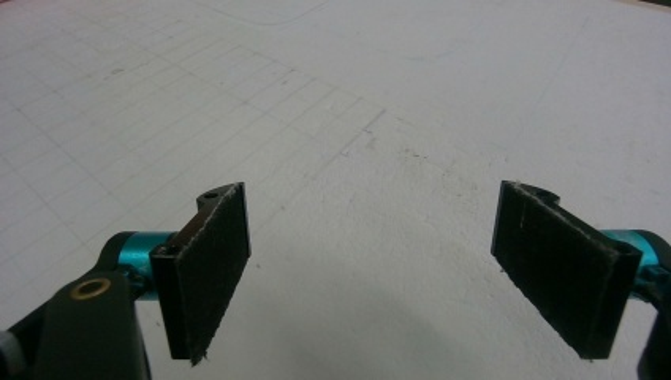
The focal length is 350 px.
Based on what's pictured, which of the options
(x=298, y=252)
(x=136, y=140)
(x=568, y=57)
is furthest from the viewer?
(x=568, y=57)

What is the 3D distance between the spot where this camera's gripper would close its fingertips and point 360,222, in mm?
54

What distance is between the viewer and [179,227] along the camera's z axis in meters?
0.164

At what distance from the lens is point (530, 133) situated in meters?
0.203

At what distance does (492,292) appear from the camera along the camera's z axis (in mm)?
142

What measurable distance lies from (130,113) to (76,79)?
0.068m

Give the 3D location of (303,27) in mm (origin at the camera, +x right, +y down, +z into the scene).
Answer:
(-27, -137, 291)

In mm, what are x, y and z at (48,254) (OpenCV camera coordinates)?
(-132, 30, 157)

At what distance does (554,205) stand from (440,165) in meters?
0.107

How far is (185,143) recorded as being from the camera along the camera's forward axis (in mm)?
203

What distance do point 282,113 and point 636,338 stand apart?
7.94 inches

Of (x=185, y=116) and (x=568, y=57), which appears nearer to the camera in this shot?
(x=185, y=116)

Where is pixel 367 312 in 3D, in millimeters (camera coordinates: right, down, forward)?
(13, 49, 138)

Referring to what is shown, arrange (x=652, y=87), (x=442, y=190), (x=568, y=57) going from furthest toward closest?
(x=568, y=57)
(x=652, y=87)
(x=442, y=190)

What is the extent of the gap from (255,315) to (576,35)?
31.8 centimetres

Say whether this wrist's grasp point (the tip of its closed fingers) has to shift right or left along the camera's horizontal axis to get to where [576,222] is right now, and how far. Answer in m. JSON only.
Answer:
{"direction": "right", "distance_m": 0.043}

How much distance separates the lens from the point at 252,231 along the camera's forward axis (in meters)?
0.163

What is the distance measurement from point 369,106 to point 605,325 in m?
0.176

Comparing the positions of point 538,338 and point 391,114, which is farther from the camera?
point 391,114

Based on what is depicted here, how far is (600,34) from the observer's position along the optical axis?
278 millimetres

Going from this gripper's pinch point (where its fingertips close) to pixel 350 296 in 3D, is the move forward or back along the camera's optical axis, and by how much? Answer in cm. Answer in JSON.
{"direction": "forward", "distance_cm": 3.0}

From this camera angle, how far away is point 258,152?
0.196m

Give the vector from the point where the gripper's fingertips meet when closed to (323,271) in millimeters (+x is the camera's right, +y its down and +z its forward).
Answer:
(-14, 29, 37)

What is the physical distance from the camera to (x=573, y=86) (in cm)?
23.2

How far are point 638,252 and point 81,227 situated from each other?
0.207 m

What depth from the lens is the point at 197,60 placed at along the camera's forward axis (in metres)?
0.261

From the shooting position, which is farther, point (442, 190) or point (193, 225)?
point (442, 190)
